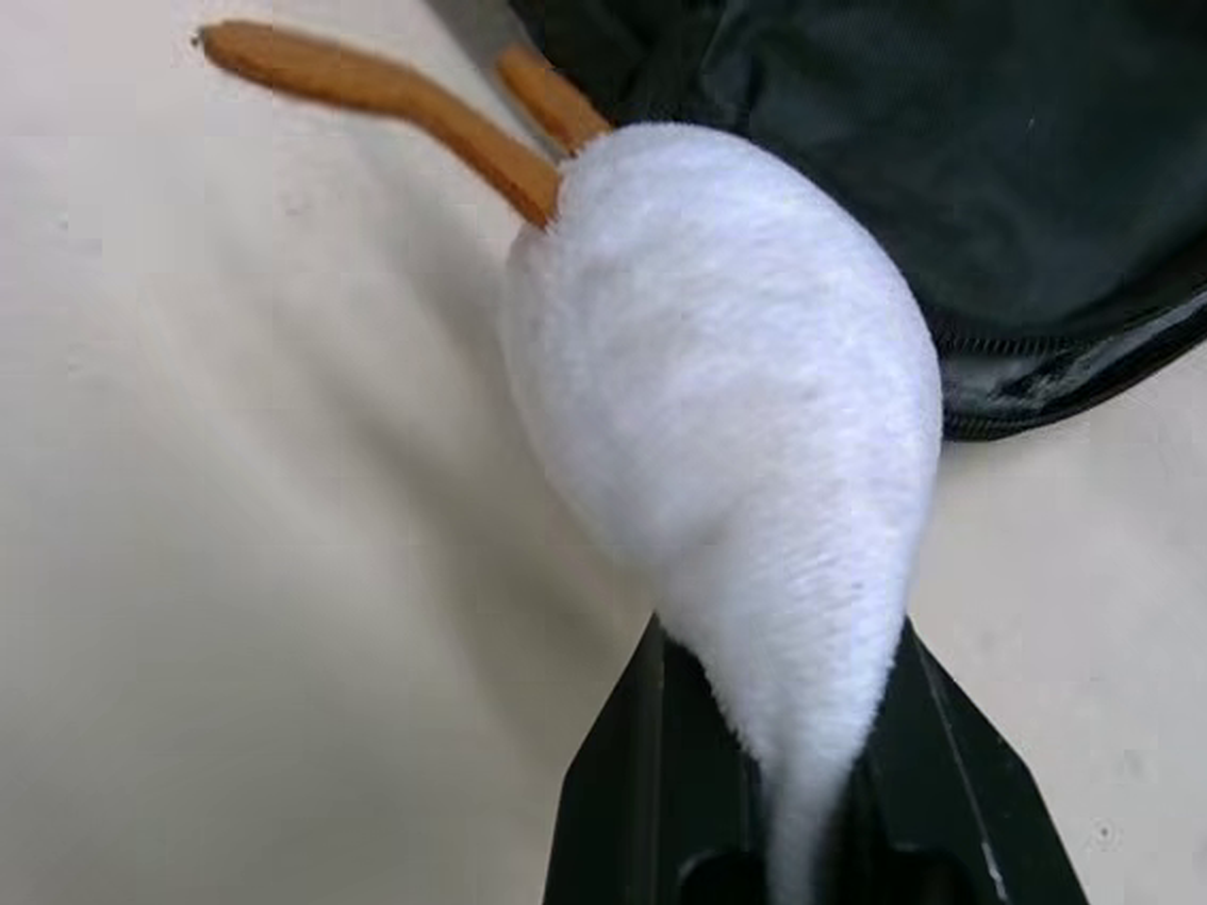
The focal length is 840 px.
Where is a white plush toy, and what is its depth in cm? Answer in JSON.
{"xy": [720, 360], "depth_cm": 6.7}
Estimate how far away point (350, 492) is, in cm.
12.4
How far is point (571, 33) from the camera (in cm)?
15.1
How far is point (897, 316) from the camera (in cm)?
7.2
